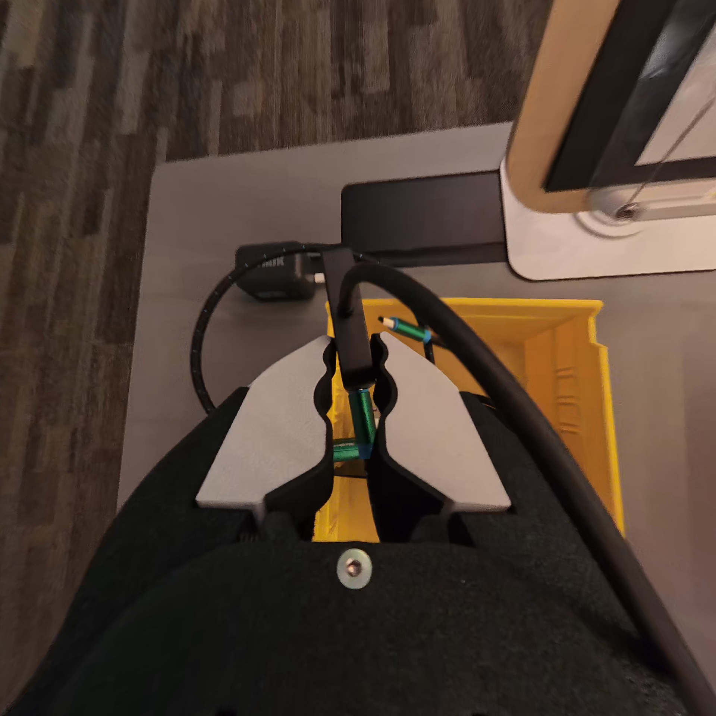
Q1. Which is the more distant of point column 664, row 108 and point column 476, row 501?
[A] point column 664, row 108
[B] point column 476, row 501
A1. [A]

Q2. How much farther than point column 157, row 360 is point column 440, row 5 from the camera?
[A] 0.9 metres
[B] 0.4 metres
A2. [A]

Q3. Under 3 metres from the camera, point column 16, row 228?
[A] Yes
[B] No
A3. [A]

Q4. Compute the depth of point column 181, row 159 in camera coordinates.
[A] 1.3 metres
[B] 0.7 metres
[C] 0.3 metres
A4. [A]

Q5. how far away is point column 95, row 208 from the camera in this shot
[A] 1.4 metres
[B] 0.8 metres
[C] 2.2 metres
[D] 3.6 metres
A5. [A]

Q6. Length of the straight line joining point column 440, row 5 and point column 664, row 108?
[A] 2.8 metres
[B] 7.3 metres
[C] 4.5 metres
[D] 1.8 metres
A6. [D]

